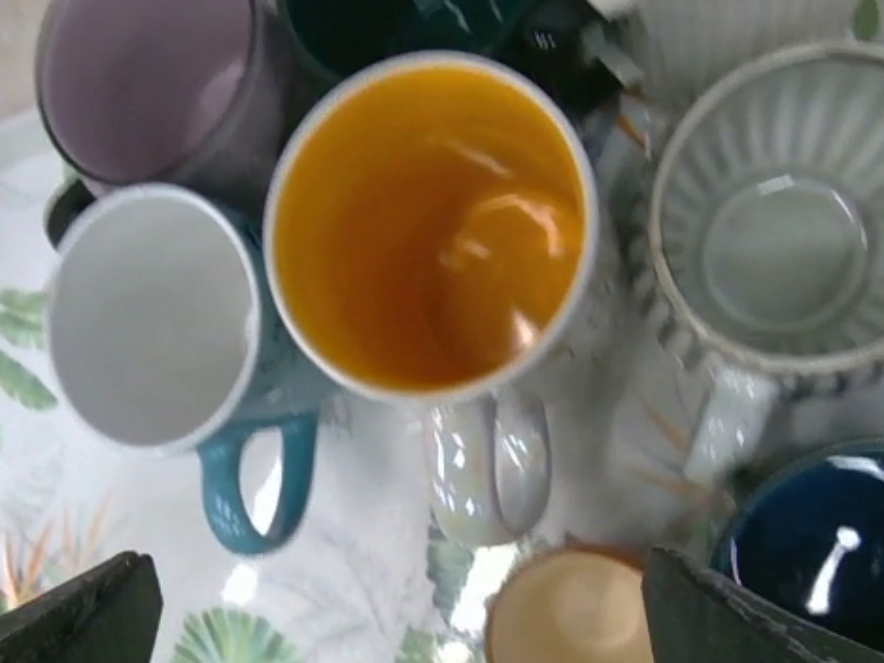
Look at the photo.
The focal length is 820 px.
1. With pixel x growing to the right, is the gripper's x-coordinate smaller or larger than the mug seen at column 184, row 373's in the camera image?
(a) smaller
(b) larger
b
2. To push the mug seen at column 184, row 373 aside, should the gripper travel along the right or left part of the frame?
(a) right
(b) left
b
